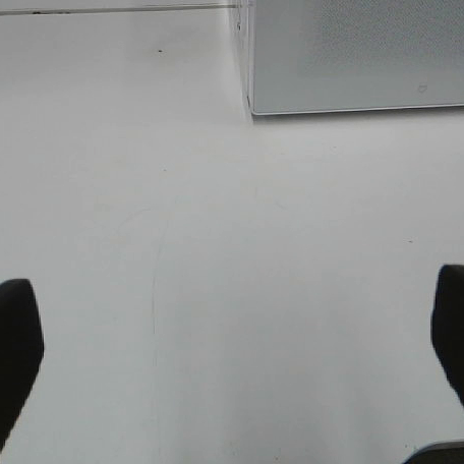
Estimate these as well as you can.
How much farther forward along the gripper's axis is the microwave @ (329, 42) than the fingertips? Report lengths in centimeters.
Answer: 38.8
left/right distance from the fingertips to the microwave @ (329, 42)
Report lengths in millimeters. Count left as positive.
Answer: -90
